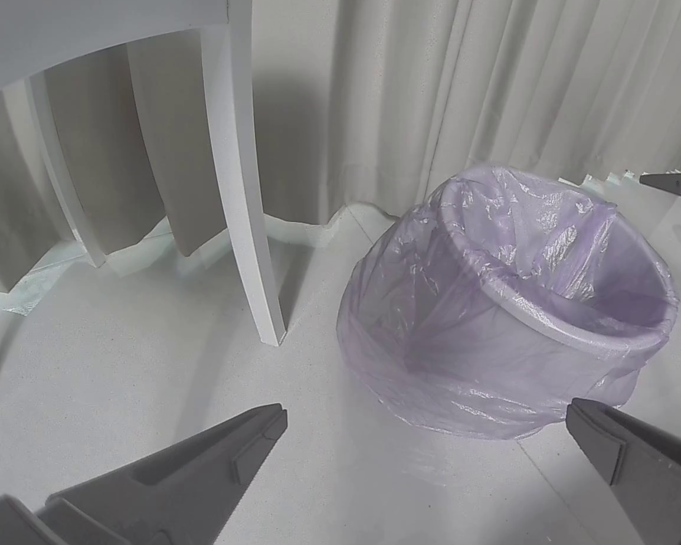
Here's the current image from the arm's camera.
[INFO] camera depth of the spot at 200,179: 447 mm
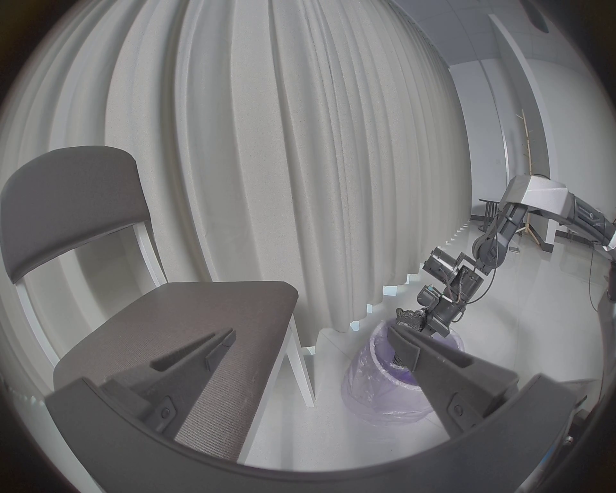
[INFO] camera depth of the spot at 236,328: 202 mm
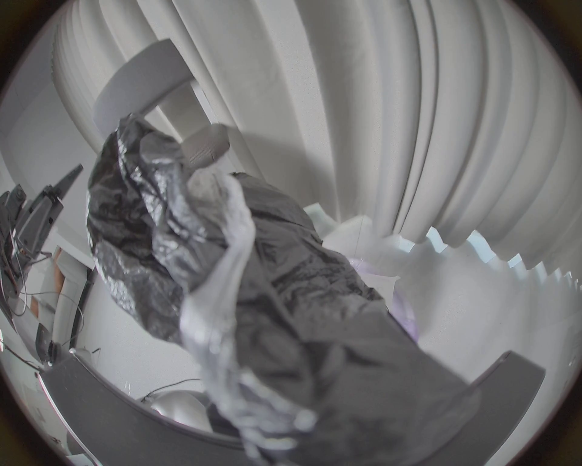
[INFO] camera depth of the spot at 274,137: 400 mm
